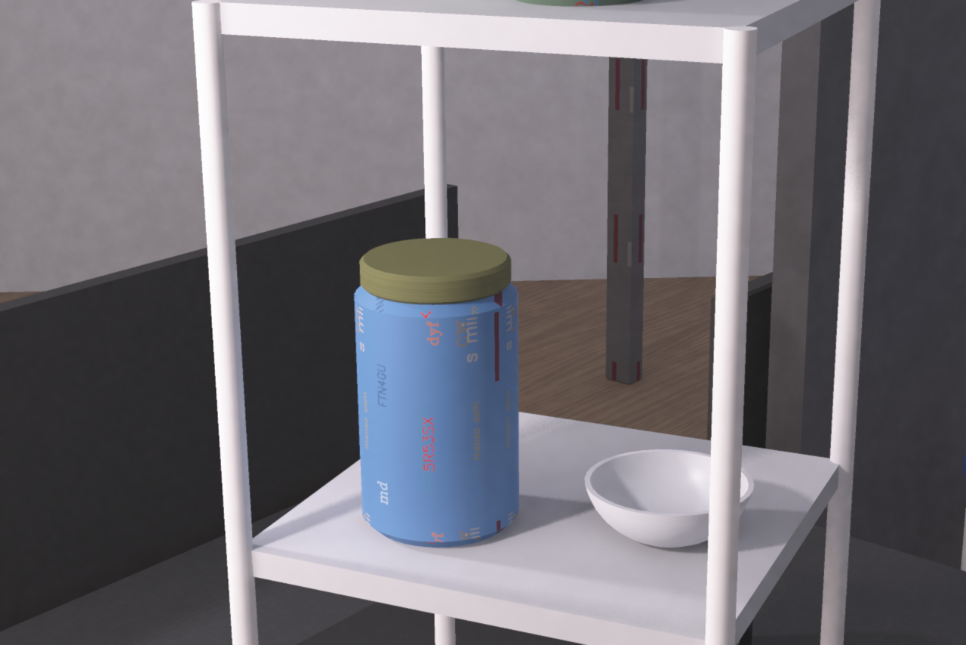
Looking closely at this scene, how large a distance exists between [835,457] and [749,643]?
1.314 ft

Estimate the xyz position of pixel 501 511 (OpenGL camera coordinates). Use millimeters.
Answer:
(10, -101, -918)

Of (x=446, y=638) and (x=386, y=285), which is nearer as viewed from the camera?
(x=386, y=285)

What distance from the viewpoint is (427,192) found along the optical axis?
1080 millimetres

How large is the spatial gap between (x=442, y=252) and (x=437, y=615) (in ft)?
1.151

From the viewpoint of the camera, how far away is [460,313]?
2.860 feet

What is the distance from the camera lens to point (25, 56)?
437.9 cm

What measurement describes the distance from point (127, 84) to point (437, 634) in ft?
11.327

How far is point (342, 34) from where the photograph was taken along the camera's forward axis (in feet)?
2.633

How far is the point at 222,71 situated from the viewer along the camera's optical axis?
0.835 m

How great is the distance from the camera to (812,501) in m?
0.966

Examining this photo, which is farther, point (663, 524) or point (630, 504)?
point (630, 504)

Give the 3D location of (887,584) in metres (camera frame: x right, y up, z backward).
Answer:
(0.362, -0.234, -1.539)

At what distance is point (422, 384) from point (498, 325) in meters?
0.050

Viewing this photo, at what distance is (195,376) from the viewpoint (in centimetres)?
164.1

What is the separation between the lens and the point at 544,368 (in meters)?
3.936

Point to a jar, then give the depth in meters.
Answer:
(438, 390), 0.881 meters

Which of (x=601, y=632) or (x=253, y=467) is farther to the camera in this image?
(x=253, y=467)
